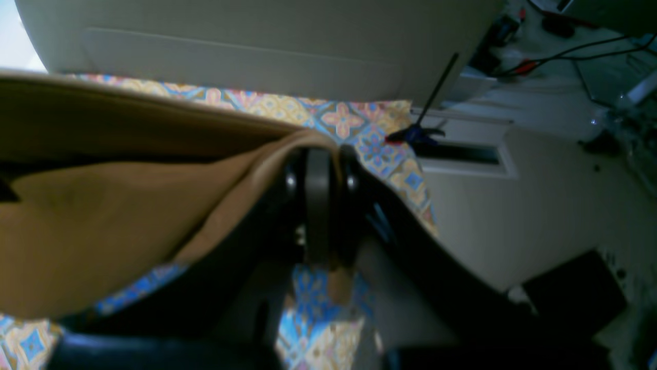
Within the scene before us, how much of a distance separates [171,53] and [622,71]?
1227 mm

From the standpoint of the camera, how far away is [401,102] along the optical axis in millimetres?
575

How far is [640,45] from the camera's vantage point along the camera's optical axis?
0.987 metres

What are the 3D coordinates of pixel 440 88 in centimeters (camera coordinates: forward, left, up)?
(54.8, -21.9, 19.0)

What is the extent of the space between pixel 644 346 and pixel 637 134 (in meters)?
0.552

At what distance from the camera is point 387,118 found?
0.551 meters

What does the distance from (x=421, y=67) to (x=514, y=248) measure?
346mm

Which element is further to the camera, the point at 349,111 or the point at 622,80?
the point at 622,80

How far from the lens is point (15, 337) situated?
11.20 inches

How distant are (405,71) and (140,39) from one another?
44.9 cm

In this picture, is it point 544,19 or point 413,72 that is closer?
point 413,72

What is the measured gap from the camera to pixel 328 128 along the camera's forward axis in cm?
51.4

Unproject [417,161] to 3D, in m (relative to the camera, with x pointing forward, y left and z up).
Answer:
(0.506, -0.161, 0.043)

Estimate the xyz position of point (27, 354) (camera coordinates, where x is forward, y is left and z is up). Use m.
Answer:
(0.279, 0.306, -0.173)

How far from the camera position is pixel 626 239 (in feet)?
1.635

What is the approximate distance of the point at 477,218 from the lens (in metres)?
0.464

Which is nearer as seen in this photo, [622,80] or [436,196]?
[436,196]

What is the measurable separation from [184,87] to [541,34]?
1.048 metres

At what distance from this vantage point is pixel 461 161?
1.730 feet

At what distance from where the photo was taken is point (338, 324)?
34.5 centimetres

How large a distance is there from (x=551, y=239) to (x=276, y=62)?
553 mm
